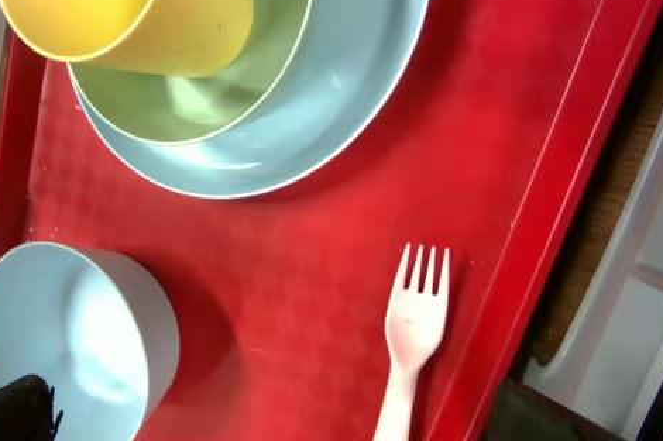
* **sideways and up-down TCP shift to the yellow cup:** 4.0 cm to the left / 7.0 cm up
* **remaining stroke from the gripper tips to the yellow cup:** 8.3 cm
* **the white fork L-R distance from jaws:** 6.4 cm to the right
* **the white fork range from camera:** 20.2 cm
